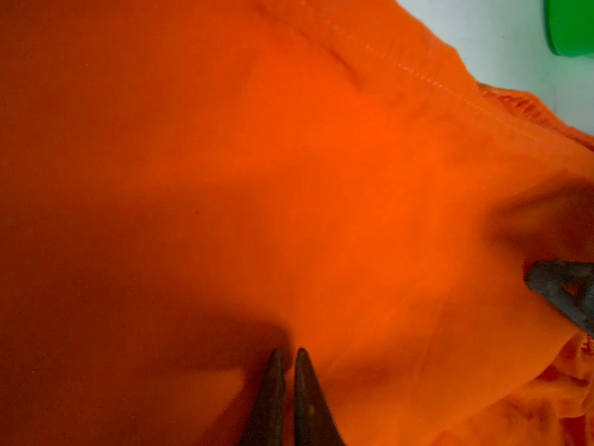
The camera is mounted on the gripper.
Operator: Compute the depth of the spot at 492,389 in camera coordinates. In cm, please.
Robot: Approx. 13 centimeters
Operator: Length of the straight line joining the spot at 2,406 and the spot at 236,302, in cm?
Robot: Approx. 6 centimeters
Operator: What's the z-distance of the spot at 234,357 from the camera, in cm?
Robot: Approx. 8 centimeters
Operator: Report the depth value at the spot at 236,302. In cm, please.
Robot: Approx. 8 centimeters
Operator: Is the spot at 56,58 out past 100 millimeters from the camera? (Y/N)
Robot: N
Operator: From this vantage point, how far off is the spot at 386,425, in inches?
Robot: Approx. 4 inches
